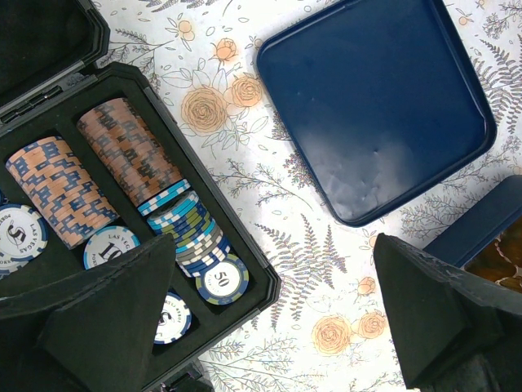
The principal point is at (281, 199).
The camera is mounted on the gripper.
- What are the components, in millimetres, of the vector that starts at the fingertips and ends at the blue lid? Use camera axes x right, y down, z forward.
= (82, -138, 177)
